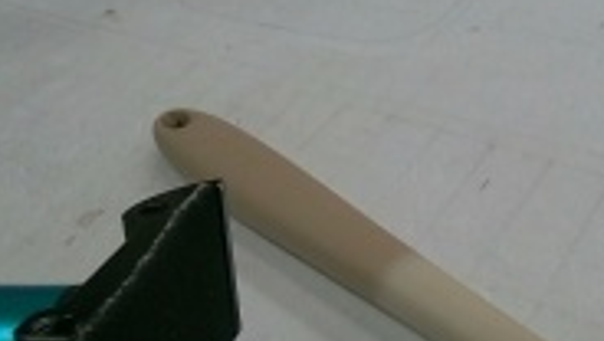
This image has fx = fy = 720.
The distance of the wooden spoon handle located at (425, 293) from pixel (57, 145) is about 17.0 cm.
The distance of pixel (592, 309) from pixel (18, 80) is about 26.2 cm.
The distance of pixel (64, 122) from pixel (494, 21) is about 16.8 cm.
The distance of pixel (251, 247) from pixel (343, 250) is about 3.8 cm.
